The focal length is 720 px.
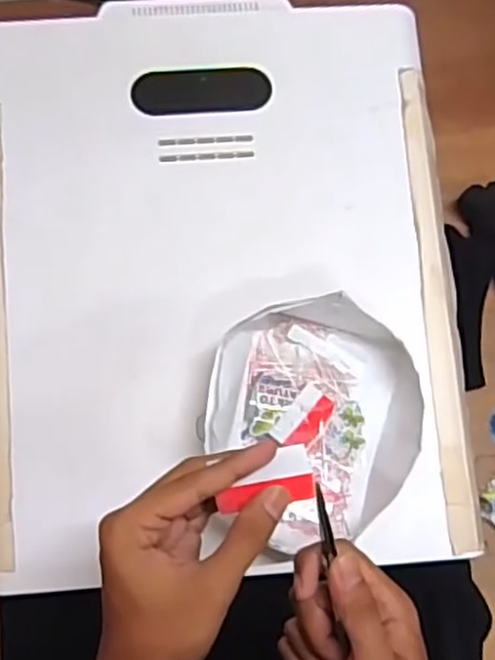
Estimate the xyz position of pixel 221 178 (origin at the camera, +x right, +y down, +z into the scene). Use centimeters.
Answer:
(-2.3, -12.8, 65.1)

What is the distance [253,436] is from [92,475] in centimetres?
13.4

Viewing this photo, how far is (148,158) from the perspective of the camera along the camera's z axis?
0.653m

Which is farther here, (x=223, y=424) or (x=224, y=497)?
(x=223, y=424)

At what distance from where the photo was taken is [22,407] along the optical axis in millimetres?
580

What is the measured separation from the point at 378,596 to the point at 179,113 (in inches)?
18.25

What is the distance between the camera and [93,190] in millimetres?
640

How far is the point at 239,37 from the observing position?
69.8cm

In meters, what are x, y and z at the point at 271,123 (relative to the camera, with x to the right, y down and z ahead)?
(0.021, -0.177, 0.668)

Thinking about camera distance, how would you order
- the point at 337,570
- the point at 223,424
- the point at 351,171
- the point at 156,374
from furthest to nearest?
the point at 351,171 > the point at 156,374 > the point at 223,424 > the point at 337,570

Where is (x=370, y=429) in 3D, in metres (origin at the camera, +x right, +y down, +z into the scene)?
(0.100, 0.082, 0.578)

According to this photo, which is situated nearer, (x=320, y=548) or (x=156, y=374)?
(x=320, y=548)

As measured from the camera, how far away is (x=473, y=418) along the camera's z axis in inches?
30.28

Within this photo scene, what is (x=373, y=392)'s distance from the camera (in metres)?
0.587

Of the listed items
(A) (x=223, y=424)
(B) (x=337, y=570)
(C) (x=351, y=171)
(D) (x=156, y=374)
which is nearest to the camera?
(B) (x=337, y=570)

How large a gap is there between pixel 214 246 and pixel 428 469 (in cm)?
26.0

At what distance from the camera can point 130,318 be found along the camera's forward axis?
604mm

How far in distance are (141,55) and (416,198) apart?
0.277m

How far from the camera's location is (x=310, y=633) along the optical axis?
38.3 centimetres

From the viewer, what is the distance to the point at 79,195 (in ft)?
2.094

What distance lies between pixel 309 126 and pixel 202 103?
0.098 m

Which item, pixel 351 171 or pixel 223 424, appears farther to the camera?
pixel 351 171

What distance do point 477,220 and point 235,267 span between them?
334mm
